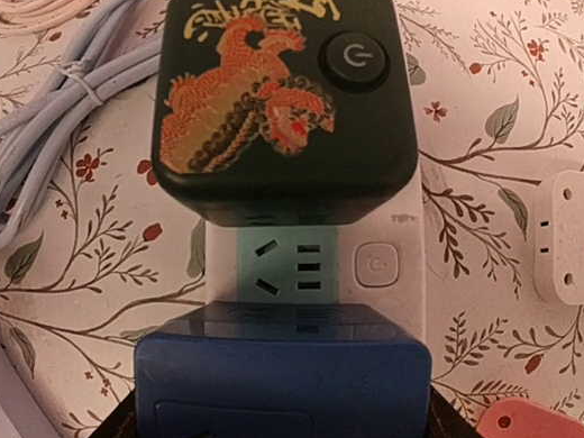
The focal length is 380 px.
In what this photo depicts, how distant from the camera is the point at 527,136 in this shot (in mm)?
170

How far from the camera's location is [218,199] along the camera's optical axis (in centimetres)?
7.7

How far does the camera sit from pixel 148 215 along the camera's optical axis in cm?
15.9

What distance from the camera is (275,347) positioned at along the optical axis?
6.8 cm

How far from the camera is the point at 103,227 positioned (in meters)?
0.158

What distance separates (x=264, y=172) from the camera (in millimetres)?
73

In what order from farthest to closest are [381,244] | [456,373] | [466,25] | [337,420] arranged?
1. [466,25]
2. [456,373]
3. [381,244]
4. [337,420]

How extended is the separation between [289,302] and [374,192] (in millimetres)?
63

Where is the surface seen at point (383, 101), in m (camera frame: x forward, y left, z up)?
(0.075, -0.019, 0.024)

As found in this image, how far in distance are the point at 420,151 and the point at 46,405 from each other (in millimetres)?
218

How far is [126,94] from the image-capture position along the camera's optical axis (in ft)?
0.544

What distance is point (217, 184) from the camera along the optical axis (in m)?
0.074

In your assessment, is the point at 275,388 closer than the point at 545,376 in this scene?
Yes

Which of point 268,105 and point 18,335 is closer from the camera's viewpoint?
point 268,105

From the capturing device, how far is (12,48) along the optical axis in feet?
0.552

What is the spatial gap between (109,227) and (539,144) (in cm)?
21.6

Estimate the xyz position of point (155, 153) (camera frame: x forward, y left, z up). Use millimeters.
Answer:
(73, 27, 13)

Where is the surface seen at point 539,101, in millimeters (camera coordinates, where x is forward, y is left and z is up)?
(173, -136, 62)

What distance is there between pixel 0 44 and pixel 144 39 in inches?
4.08

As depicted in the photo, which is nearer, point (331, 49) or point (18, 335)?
point (331, 49)

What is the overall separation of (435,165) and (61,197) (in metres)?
0.176

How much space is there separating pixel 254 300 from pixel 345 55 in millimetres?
84

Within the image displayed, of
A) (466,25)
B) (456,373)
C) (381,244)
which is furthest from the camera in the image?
(466,25)
